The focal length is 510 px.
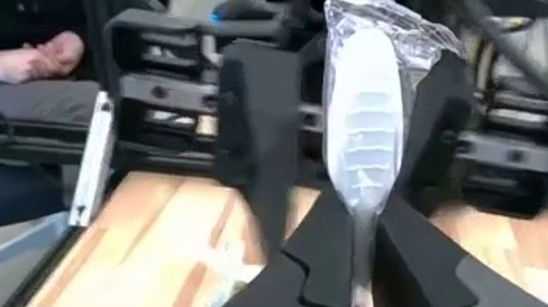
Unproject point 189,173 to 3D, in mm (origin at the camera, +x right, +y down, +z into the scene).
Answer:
(-103, 24, 641)

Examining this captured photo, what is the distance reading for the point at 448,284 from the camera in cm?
6.4

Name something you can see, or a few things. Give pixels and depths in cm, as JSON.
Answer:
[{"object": "plastic-wrapped toothbrush", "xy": [361, 130], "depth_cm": 9.6}]

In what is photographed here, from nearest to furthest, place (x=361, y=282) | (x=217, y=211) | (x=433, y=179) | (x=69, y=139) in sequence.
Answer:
1. (x=361, y=282)
2. (x=433, y=179)
3. (x=217, y=211)
4. (x=69, y=139)

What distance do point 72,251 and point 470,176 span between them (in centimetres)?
43.6

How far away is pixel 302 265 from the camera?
0.235 feet

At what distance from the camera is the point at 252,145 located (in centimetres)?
17.2

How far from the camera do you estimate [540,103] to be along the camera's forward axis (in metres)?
0.19

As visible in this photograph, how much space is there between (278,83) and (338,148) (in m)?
0.08

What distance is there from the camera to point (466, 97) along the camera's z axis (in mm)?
165

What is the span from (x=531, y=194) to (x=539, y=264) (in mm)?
346

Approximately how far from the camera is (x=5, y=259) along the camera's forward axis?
4.917 ft

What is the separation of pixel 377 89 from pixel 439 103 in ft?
0.25

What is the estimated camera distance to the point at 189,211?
58.1 cm

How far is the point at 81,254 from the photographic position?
0.52 meters

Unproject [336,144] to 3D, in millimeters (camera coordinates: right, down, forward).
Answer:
(12, -2, 97)

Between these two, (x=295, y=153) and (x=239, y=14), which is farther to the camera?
(x=239, y=14)
